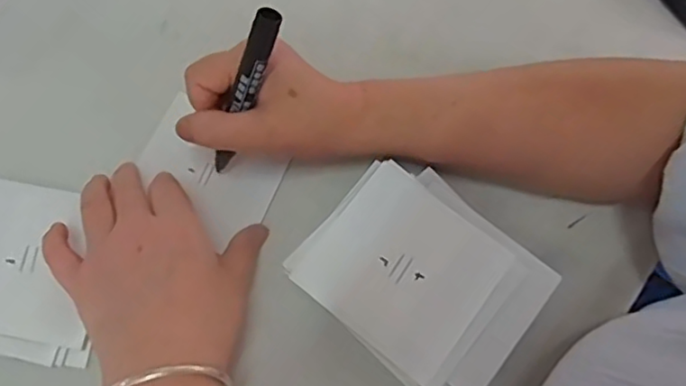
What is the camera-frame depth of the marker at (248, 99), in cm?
36.0
